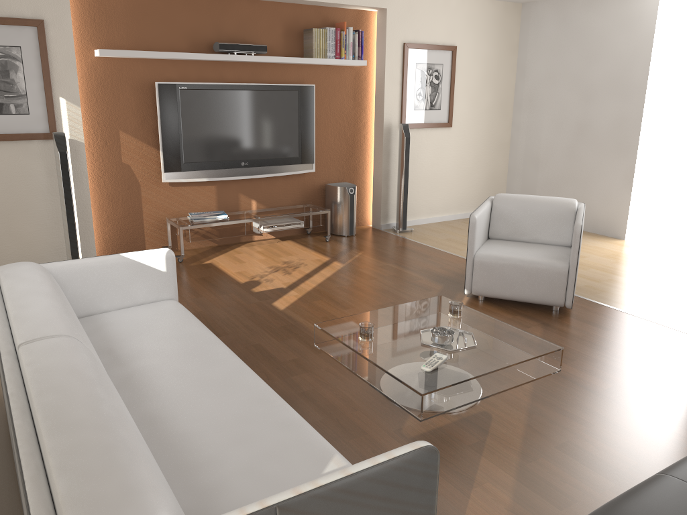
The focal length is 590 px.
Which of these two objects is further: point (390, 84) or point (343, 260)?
point (390, 84)

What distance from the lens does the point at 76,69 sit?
16.1 feet

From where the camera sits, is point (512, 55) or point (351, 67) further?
point (512, 55)

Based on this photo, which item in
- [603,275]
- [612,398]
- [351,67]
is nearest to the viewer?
[612,398]

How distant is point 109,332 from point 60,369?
1.14 m

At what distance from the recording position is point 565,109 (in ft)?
22.0

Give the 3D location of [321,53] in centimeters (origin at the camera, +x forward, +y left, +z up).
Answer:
(585, 22, 201)

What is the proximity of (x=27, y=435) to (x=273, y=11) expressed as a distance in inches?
198

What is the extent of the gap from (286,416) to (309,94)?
14.6 ft

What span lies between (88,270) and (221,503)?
1772mm

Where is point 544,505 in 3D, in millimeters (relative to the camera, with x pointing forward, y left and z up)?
(2254, -761, -942)

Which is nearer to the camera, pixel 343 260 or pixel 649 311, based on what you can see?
pixel 649 311

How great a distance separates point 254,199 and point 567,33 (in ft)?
12.8

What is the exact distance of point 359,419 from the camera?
2830mm

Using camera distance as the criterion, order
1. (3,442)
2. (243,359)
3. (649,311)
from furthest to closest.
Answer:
(649,311)
(243,359)
(3,442)

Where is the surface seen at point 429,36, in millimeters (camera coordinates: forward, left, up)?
(6418, -930, 2385)

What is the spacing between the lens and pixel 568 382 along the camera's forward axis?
3.21m

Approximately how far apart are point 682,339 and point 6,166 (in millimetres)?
4973

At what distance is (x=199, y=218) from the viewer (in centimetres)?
543

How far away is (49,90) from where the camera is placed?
181 inches

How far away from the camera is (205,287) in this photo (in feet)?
15.4

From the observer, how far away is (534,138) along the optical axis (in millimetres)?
7140
